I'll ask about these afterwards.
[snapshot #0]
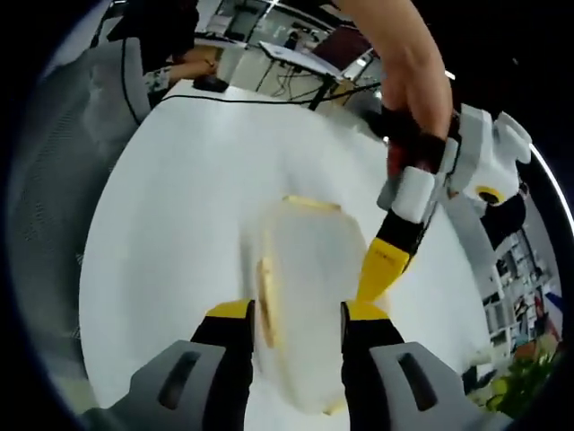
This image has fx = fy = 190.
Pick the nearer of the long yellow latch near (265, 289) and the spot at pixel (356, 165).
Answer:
long yellow latch near (265, 289)
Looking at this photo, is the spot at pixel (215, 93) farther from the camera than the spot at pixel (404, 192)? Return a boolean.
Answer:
True
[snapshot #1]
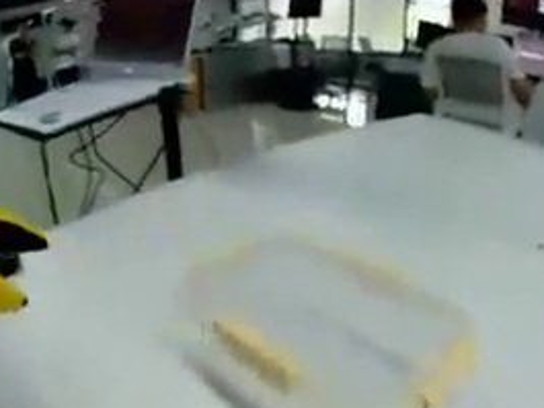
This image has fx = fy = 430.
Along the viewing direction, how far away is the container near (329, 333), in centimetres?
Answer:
32.4
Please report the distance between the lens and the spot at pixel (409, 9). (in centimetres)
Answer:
517.0
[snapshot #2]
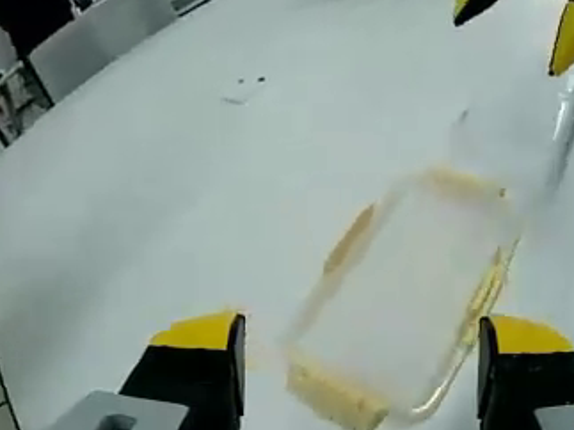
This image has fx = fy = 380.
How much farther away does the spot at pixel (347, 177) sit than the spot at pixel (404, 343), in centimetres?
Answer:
10.8
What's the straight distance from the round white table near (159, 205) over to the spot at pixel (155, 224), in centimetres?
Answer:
2.8
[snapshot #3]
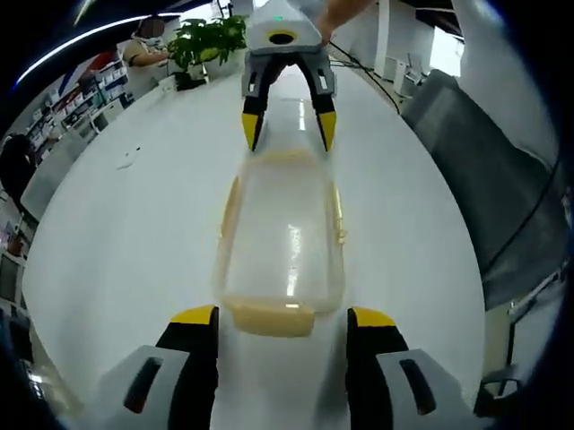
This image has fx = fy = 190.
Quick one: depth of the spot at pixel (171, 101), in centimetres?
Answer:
47.0
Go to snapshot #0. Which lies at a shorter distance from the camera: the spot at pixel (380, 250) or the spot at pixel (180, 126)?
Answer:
spot at pixel (380, 250)
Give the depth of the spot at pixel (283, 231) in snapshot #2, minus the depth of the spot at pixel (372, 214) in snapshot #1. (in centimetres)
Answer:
-21.8
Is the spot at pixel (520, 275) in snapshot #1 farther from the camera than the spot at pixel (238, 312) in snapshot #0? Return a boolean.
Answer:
True
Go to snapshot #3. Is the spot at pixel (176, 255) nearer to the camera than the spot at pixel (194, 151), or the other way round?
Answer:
spot at pixel (176, 255)
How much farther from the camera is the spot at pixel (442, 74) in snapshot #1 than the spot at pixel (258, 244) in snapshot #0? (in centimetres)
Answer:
200.2
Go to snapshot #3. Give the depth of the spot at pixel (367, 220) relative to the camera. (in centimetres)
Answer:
18.3
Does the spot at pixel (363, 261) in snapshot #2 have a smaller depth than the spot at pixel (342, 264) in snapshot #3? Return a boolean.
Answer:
False
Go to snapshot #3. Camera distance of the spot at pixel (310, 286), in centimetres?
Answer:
15.1
